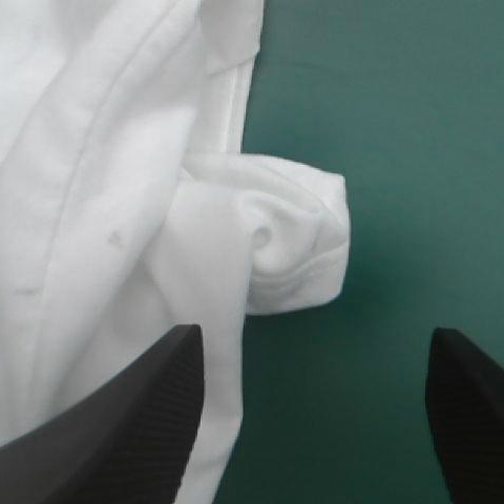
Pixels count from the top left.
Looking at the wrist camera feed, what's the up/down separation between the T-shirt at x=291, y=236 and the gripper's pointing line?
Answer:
2.0cm up
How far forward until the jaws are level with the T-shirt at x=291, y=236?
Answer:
~3.1cm
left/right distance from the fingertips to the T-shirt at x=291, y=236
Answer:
0.7cm left
